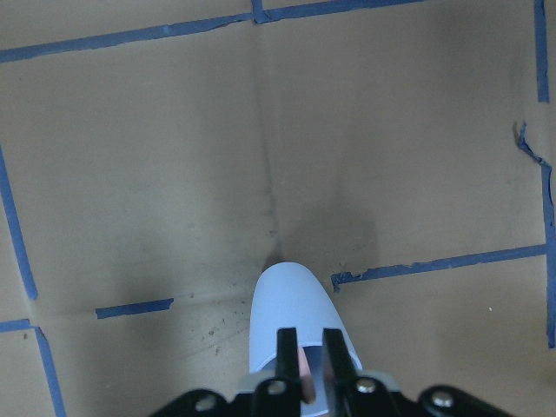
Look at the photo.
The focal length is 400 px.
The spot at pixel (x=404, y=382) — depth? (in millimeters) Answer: Maybe 390 millimeters.
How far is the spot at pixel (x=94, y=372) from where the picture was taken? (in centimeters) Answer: About 38.2 centimeters.
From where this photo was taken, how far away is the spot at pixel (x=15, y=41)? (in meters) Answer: 0.335 meters, roughly.
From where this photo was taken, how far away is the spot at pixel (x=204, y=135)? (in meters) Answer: About 0.351 meters from the camera.
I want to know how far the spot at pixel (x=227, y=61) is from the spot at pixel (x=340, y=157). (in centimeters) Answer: It's about 12.8 centimeters.
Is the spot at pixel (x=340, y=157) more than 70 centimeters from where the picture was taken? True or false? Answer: False.
